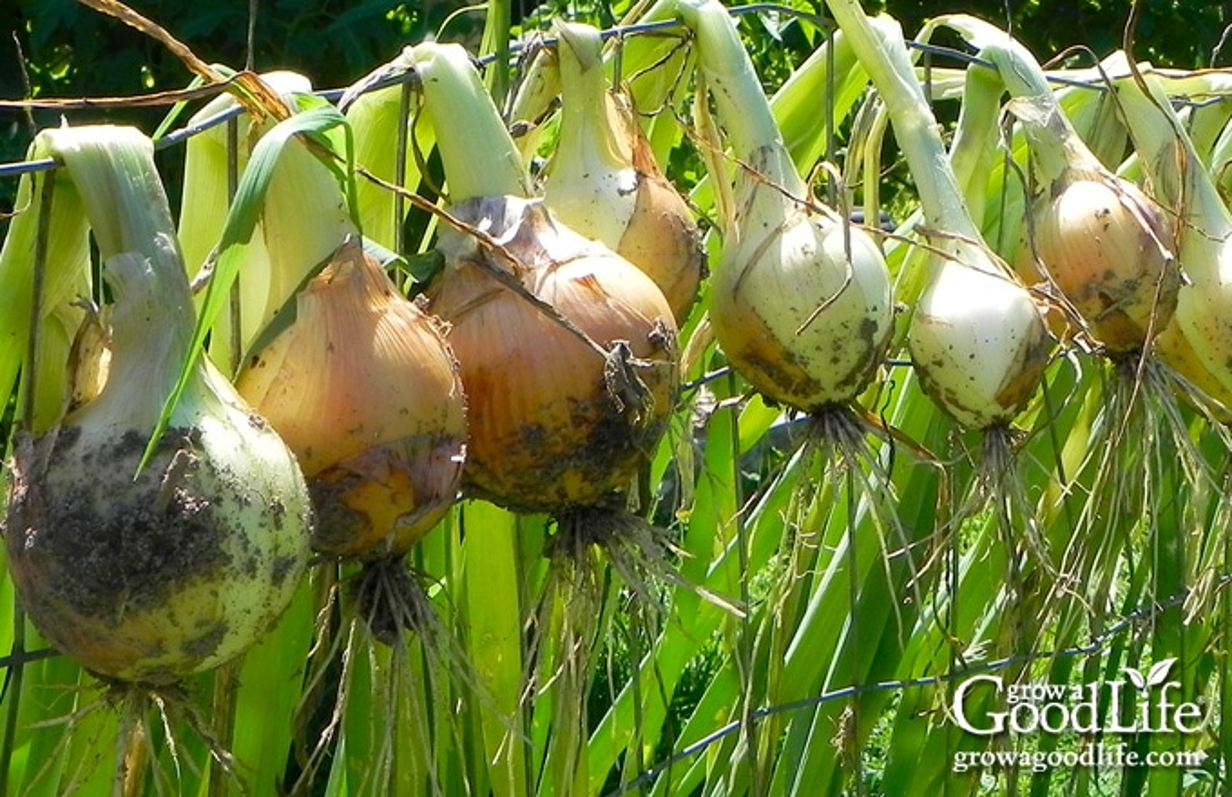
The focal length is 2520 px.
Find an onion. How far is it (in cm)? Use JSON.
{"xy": [539, 319], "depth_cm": 87.7}
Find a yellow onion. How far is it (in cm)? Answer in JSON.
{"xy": [363, 406], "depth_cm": 82.8}
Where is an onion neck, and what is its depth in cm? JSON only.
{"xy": [133, 267], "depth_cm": 80.3}
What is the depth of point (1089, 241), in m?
1.081
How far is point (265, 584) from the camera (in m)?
0.788
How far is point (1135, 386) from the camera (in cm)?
110.8
